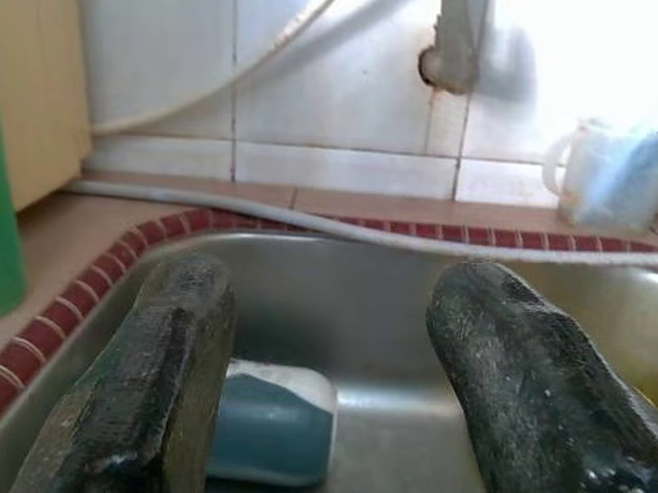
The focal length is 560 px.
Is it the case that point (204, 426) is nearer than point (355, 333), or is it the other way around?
point (204, 426)

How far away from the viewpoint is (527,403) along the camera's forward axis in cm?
7.1

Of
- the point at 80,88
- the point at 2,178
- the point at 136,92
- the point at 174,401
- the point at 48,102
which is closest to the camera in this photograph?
the point at 174,401

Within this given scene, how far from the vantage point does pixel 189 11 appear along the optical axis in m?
0.42

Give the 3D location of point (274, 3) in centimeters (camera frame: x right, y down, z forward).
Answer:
(-4.2, -18.8, 42.1)

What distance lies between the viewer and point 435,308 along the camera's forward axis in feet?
0.35

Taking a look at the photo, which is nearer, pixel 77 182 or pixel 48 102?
pixel 48 102

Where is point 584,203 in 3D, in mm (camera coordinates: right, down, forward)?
(189, -32, 420)

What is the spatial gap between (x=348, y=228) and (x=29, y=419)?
23.9cm

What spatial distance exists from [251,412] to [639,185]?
12.28 inches

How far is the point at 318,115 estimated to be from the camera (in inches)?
17.93

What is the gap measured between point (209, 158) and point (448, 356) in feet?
1.33

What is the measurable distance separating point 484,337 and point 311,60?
0.39 meters

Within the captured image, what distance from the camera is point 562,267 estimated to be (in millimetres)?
397

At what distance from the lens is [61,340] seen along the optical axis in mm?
261

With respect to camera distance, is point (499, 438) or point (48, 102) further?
point (48, 102)

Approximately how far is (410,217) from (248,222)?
12.7 centimetres

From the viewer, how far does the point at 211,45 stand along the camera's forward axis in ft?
1.42

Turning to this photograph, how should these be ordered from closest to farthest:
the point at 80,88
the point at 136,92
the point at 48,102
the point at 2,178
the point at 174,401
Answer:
the point at 174,401, the point at 2,178, the point at 48,102, the point at 80,88, the point at 136,92

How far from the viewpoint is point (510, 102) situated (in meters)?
0.45

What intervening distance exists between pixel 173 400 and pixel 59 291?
258 mm

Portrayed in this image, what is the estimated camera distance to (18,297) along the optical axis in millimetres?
267

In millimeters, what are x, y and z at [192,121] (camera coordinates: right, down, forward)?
(-115, -106, 458)
